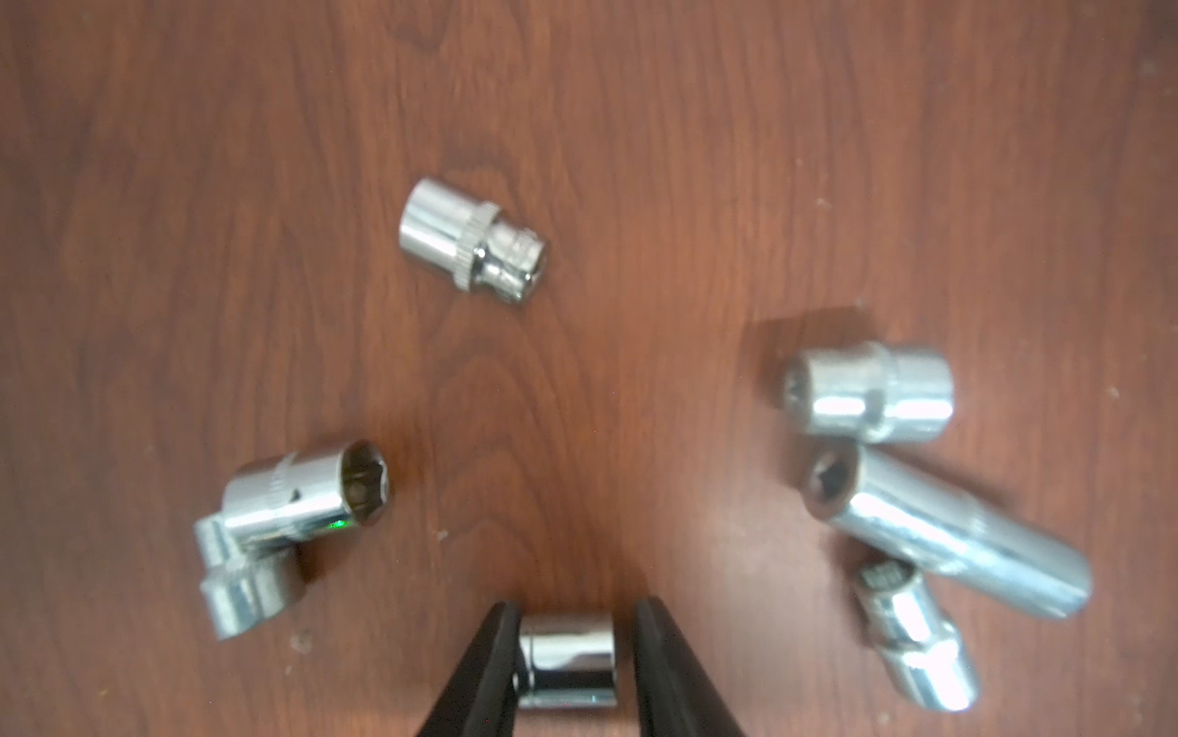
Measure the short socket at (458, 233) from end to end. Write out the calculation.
Actual size ≈ 2.8 cm
Opposite edges: (408, 198), (534, 286)
Size in pixels = √((534 − 408)² + (286 − 198)²) = 154 px
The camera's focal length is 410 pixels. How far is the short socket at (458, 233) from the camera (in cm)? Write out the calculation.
Distance = focal length × actual size ÷ size in pixels = 410 × 2.8 ÷ 154 = 7.5 cm
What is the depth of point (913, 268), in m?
0.09
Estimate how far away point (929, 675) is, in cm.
8.7
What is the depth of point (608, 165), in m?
0.09
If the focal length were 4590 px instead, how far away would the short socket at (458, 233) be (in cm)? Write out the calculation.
Distance = focal length × actual size ÷ size in pixels = 4590 × 2.8 ÷ 154 = 83.5 cm
